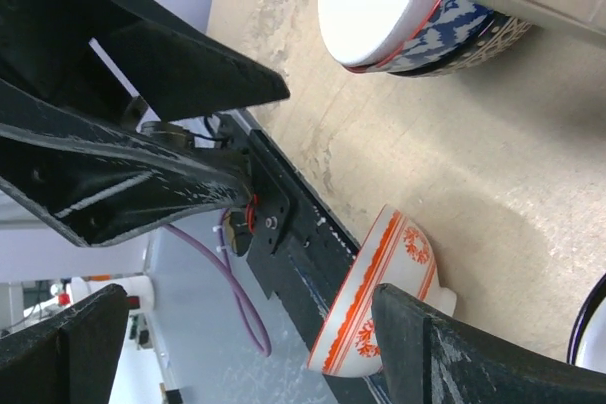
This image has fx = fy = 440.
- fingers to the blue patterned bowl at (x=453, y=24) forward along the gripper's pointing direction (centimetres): 9.4
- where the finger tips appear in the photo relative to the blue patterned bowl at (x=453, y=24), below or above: below
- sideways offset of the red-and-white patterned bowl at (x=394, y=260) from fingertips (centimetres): right 7.5
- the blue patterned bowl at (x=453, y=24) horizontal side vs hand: right
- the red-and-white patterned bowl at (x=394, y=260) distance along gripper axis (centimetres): 5.5
